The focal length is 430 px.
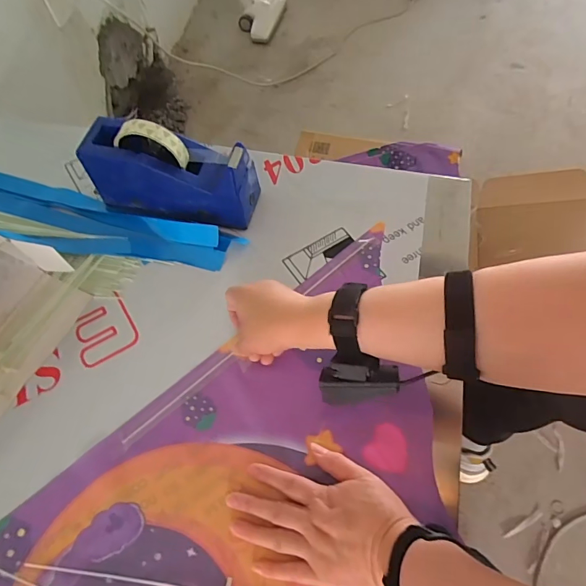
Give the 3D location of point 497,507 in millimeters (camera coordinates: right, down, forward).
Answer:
(383, 400, 798)

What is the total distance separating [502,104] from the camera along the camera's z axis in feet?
4.040

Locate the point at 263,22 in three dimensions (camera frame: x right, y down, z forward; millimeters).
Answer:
(-96, -888, 1402)

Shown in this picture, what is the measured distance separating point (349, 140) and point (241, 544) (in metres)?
0.891

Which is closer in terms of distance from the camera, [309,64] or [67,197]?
[67,197]

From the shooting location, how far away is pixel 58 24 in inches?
34.74

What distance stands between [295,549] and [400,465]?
0.125 m

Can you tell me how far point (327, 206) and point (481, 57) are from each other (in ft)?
3.657

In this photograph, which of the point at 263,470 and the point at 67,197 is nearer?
the point at 263,470

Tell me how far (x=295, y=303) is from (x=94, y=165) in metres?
0.303

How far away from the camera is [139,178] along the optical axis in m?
0.504

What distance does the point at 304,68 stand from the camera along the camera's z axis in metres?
1.339

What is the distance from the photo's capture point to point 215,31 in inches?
55.63

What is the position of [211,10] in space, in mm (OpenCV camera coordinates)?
(-276, -959, 1453)

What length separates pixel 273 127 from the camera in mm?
1223

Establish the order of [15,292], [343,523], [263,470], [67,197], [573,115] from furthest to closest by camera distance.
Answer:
[573,115] → [67,197] → [15,292] → [263,470] → [343,523]

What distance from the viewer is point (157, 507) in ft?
1.350

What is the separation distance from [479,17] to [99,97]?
1232 millimetres

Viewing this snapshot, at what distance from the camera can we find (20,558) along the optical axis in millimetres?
393

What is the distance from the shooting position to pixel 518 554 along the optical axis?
2.483 ft

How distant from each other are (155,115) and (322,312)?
112.7cm

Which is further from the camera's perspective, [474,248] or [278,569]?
[474,248]

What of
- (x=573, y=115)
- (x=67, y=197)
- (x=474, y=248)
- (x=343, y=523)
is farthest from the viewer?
(x=573, y=115)
